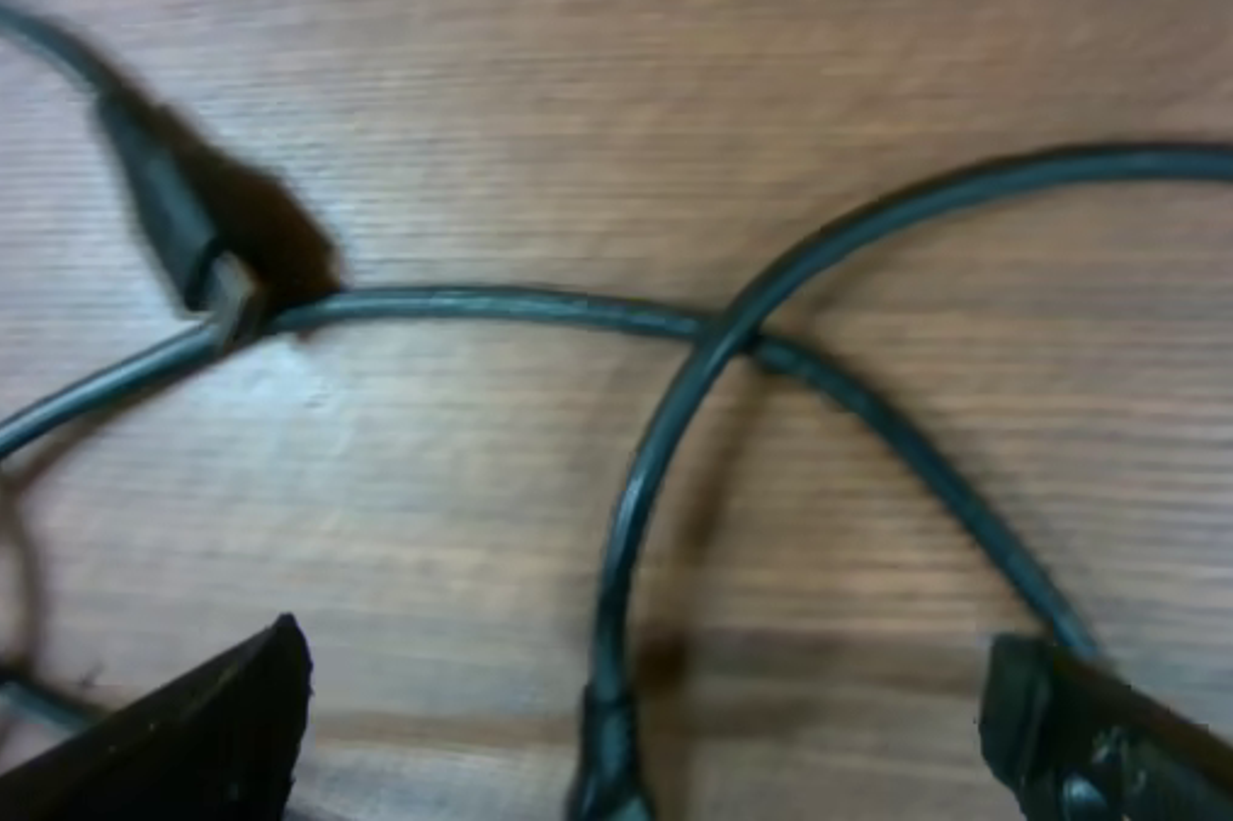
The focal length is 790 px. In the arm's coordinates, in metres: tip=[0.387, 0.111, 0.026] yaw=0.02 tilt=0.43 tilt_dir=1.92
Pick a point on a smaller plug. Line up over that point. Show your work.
Smaller plug: pixel (166, 190)
Where the gripper would land: (691, 584)
Gap right in the picture ~ -0.088 m
Gap up in the picture ~ 0.066 m
Picture right, in the arm's axes = (cos(yaw), sin(yaw)) = (cos(0.02), sin(0.02)) = (1.000, 0.020)
Picture up, in the arm's axes = (-sin(yaw), cos(yaw)) = (-0.020, 1.000)
Move = gap right * picture right + gap up * picture up = -0.088 * (1.000, 0.020) + 0.066 * (-0.020, 1.000) = (-0.089, 0.064) m
New position = tip + move = (0.387, 0.111) + (-0.089, 0.064) = (0.298, 0.175) m
Length of the move = sqrt((-0.089)**2 + 0.064**2) = 0.110 m
Lined up already (within 0.02 m)? 0.110 >= 0.02, so no
